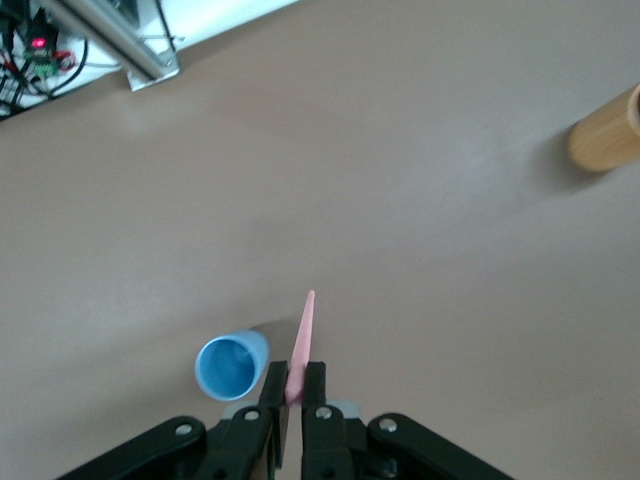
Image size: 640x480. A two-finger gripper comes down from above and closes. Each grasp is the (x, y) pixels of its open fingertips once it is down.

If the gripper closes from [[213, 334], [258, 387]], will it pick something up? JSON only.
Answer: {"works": true}

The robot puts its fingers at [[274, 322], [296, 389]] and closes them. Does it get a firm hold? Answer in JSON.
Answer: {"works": false, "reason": "misses"}

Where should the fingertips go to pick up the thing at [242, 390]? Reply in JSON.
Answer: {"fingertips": [[211, 335], [254, 391]]}

